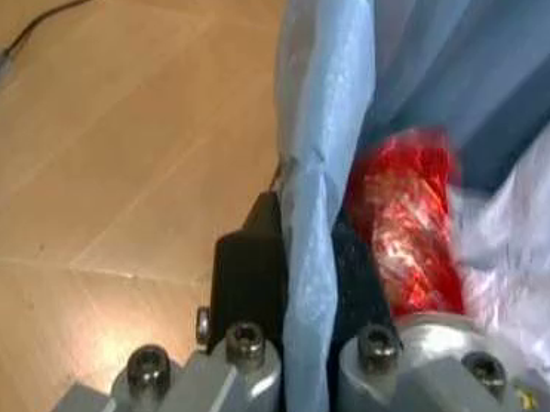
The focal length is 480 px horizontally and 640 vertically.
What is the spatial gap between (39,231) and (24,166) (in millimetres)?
91

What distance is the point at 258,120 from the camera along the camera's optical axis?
873 mm

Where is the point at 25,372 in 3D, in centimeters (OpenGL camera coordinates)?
(-37.3, -18.7, -69.2)

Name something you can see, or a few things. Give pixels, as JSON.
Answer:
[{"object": "red wrapper", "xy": [408, 221]}]

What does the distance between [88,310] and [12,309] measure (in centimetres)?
11.4

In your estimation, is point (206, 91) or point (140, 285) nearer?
point (140, 285)

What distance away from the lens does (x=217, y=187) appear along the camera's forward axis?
2.708 ft

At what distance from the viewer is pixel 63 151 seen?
79.0 cm

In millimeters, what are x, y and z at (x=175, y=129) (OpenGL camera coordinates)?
(-175, 101, -839)

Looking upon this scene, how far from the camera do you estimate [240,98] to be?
87.9cm

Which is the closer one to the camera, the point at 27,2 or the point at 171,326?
the point at 171,326

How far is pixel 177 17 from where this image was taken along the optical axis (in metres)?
0.899

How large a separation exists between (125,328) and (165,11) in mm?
449

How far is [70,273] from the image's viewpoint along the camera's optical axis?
742 mm

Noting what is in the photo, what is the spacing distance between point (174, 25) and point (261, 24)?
16.7 cm

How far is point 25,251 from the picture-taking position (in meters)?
0.736

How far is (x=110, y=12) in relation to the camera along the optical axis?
0.876 metres
